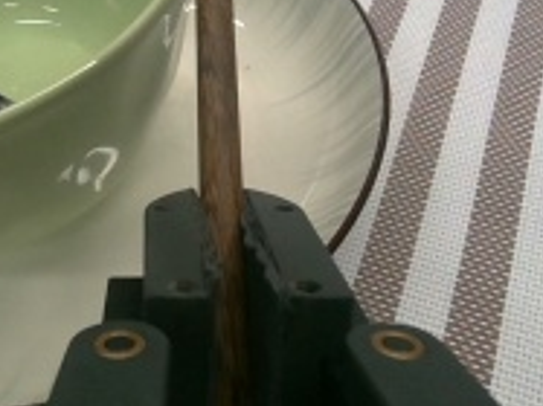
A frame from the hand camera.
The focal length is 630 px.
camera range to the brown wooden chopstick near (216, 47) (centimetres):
10.9
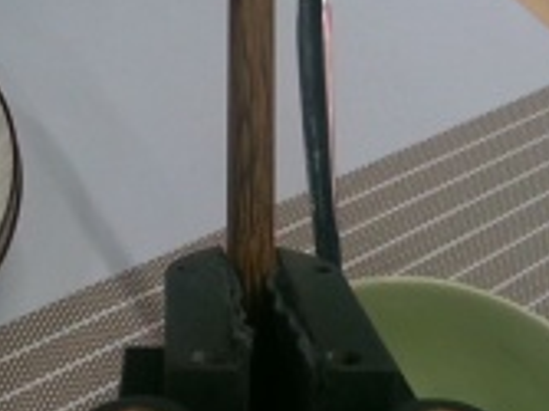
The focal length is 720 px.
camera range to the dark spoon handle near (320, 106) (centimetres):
18.7
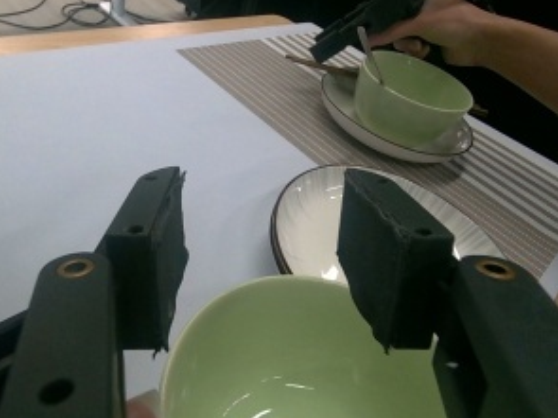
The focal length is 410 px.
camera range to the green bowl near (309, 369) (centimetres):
19.2
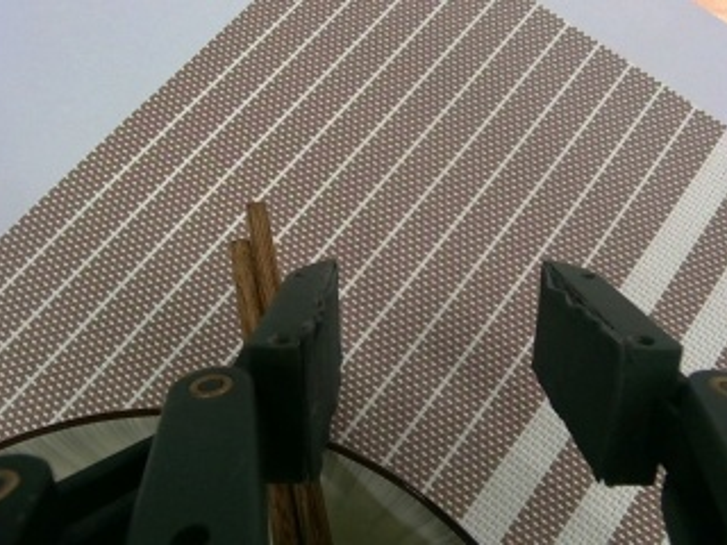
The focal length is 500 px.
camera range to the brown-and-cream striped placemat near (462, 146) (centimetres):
15.4
